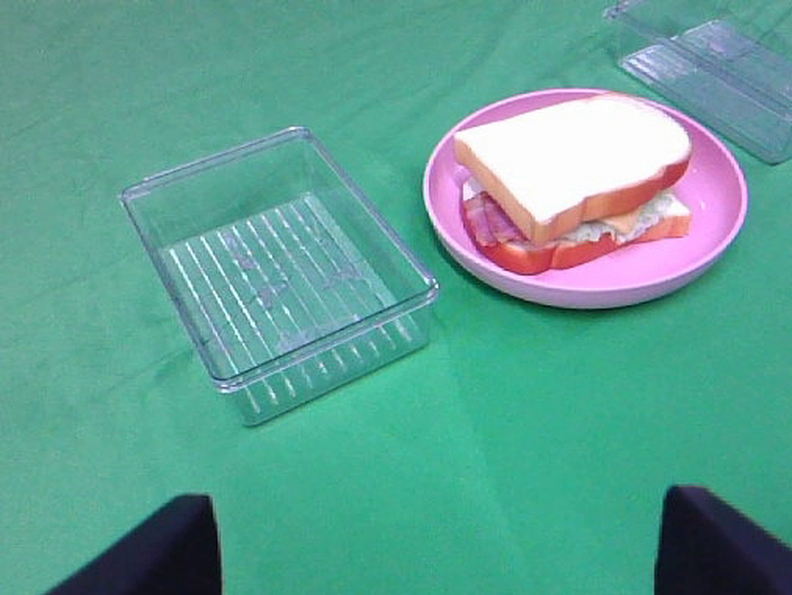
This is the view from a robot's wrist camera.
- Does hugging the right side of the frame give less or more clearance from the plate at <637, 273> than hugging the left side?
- less
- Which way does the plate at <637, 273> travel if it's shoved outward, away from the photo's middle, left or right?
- right
